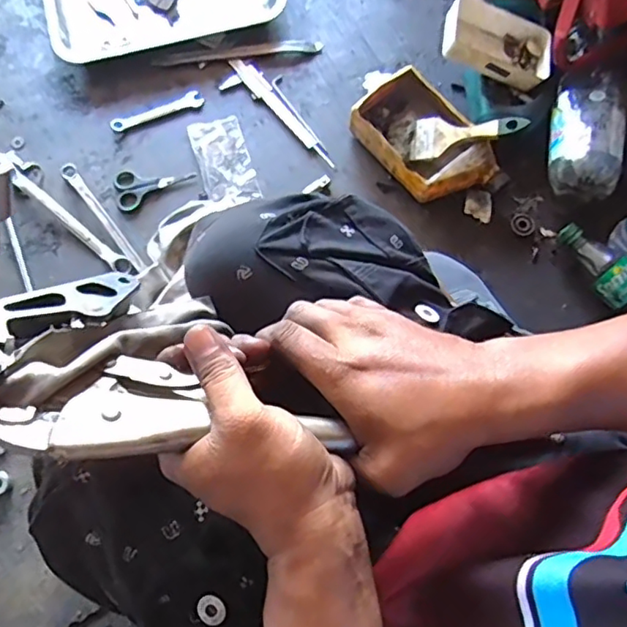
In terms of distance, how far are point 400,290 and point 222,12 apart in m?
0.679

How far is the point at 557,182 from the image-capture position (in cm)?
77.5

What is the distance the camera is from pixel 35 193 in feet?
2.576

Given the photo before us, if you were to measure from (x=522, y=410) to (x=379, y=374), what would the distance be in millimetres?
74

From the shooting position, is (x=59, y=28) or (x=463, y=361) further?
(x=59, y=28)

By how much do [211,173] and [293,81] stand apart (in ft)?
0.632

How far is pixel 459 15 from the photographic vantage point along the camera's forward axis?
2.535ft

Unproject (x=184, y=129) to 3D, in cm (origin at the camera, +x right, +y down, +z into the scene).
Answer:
(-18.7, -26.7, 83.0)

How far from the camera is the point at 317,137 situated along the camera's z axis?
2.733 ft

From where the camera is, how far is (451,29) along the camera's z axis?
77.9 cm

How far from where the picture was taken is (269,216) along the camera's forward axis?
0.429 m

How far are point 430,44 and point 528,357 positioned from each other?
27.65 inches

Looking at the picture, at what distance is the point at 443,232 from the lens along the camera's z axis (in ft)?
2.668

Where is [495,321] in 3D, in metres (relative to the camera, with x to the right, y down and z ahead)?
(0.132, 0.006, 0.423)

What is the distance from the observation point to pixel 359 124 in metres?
0.792

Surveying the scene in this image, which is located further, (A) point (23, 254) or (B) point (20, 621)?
(A) point (23, 254)

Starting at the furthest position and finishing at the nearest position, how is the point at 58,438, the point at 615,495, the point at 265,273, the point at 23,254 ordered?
1. the point at 23,254
2. the point at 265,273
3. the point at 615,495
4. the point at 58,438

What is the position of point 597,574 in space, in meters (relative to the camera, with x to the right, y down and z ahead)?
(0.115, 0.106, 0.240)

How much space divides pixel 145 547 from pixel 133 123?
2.153 feet

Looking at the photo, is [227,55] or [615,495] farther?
[227,55]

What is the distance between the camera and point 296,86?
2.810 ft

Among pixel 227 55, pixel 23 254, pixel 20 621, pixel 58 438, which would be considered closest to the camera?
pixel 58 438

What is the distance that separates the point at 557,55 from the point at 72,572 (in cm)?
81.3
